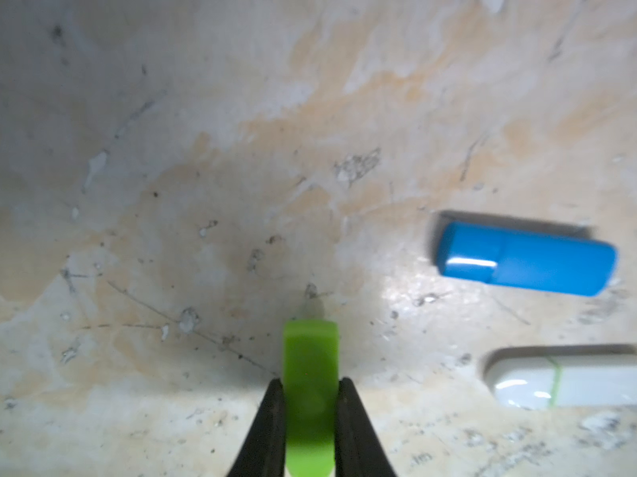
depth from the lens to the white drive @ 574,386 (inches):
4
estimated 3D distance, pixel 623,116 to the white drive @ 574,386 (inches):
3
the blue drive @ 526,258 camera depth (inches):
3
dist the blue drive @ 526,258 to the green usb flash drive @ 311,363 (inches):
3
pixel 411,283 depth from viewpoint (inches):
4
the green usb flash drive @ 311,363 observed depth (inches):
3
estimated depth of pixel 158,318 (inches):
4
